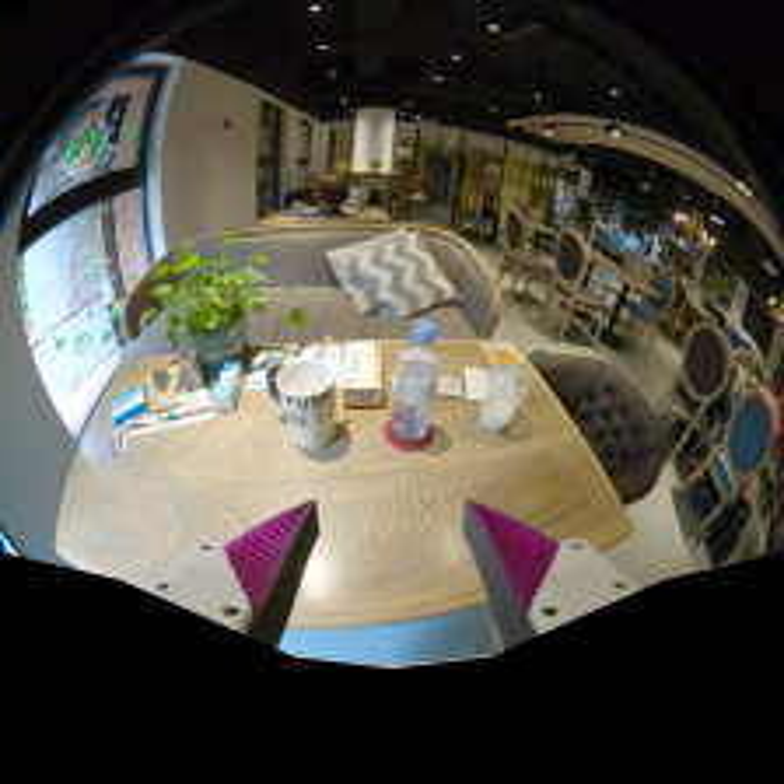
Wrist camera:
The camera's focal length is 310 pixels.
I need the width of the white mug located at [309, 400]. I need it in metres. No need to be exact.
0.08 metres
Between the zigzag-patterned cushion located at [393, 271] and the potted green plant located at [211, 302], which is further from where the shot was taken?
the zigzag-patterned cushion
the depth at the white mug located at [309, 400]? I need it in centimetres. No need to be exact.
42 centimetres
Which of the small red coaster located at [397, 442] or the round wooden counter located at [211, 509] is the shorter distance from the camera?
the round wooden counter
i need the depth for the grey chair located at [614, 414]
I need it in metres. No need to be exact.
0.82 metres
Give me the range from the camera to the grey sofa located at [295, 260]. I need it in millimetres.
1421 millimetres
